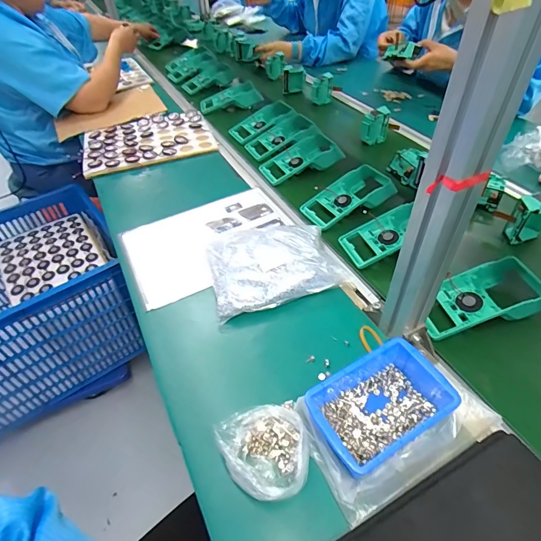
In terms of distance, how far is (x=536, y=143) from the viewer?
2.622ft

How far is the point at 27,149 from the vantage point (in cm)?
119.8

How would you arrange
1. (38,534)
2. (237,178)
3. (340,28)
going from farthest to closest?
1. (340,28)
2. (237,178)
3. (38,534)

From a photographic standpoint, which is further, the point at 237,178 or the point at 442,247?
the point at 237,178

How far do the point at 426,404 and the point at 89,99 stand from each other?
3.828 ft

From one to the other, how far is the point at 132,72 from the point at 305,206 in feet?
3.46

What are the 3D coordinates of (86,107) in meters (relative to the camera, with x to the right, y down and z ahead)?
(-0.540, -0.478, 1.070)

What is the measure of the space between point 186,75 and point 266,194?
78.2 cm

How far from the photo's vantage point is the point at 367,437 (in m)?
0.41

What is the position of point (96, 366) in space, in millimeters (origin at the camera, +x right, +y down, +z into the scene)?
(-532, 294, 1114)

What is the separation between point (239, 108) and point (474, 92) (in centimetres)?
95.8

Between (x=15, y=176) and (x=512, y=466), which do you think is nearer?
(x=512, y=466)

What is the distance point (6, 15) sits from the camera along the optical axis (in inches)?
40.92

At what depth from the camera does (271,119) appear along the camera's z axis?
979 mm

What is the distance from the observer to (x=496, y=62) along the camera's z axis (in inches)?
9.92

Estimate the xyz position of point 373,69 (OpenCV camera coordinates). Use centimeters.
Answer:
(40.2, -78.6, 142.3)

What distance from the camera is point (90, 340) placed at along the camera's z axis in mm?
1049

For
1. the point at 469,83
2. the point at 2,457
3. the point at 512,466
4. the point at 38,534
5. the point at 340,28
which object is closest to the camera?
the point at 469,83

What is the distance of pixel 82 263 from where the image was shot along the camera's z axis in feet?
3.31

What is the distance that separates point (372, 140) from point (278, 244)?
495 millimetres

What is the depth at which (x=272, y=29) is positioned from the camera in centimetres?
187.2

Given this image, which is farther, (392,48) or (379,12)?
(379,12)

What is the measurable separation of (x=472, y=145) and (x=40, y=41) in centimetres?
129.2
